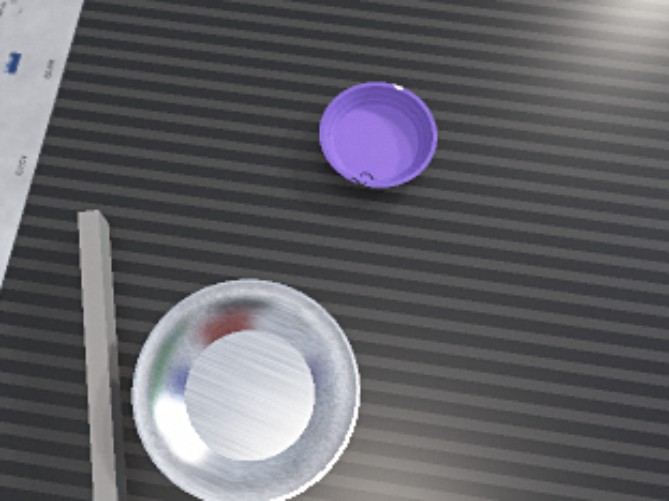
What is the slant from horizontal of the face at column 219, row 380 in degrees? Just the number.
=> 0
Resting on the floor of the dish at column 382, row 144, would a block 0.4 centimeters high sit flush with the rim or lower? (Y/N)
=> Y
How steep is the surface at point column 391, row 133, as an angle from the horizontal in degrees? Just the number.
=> 0
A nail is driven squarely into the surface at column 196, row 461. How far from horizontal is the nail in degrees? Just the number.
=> 51
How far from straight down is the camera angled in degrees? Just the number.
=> 20
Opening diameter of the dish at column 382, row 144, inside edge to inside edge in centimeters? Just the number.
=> 4.8
